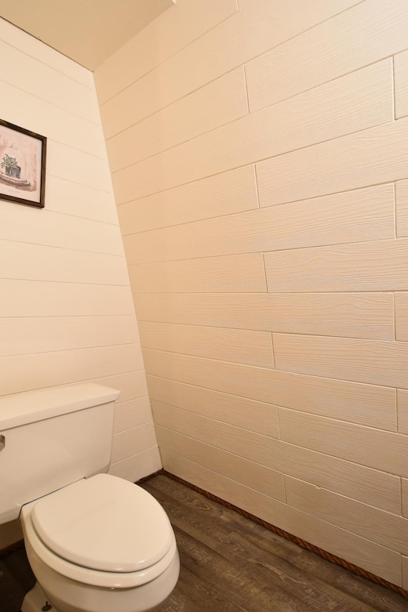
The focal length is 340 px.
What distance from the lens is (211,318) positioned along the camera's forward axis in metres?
1.54

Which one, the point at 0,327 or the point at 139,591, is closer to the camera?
the point at 139,591

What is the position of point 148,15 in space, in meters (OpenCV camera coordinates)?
(-0.23, -1.20, 1.38)

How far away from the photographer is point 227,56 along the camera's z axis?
49.1 inches

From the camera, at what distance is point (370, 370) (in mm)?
1146

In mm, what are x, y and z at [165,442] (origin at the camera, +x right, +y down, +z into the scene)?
(-219, 774, 1915)

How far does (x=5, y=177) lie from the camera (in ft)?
4.44

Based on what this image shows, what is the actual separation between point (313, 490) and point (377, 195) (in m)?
1.10

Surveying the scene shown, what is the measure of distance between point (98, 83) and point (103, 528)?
1.92m

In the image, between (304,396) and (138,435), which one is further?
(138,435)

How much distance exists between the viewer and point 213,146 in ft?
4.45

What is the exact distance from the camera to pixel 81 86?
1.64 metres

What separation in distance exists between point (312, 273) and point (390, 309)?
10.5 inches

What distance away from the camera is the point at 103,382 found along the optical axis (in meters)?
1.71

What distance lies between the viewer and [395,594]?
3.89 feet

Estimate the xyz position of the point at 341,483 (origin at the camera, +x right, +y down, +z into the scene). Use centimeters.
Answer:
(50, 65, 127)

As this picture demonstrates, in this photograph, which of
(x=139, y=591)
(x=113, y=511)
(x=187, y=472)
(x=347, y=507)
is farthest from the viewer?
(x=187, y=472)

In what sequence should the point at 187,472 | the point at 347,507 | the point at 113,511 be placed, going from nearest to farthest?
the point at 113,511 → the point at 347,507 → the point at 187,472

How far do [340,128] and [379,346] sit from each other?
2.31ft

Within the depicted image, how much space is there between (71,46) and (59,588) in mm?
2052

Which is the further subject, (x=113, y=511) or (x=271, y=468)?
(x=271, y=468)

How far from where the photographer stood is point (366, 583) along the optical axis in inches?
48.7

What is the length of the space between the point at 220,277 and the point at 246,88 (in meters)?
0.71
